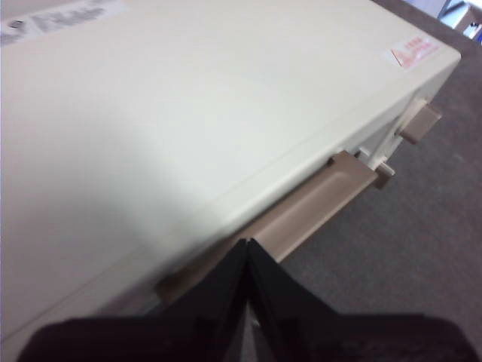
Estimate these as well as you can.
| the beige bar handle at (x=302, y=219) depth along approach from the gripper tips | 54 mm |
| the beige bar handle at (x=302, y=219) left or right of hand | Right |
